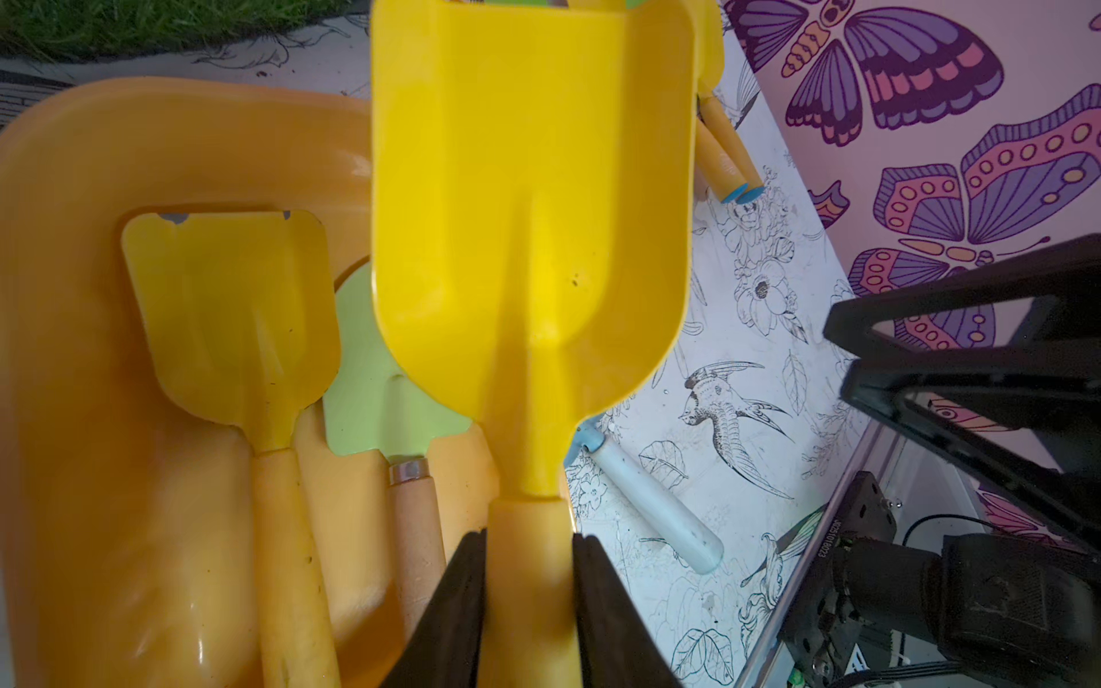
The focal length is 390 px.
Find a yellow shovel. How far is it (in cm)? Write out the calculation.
Pixel: (533, 120)
Endpoints: (386, 342), (673, 342)
Size in pixels = 673 - 386 = 287 px
True size ≈ 6.2 cm
Distance from the camera = focal length × true size / size in pixels = 390 × 6.2 / 287 = 8.4 cm
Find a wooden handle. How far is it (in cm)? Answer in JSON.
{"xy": [292, 603], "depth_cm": 14.8}
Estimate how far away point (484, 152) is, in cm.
9.0
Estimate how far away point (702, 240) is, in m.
0.346
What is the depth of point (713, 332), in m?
0.333
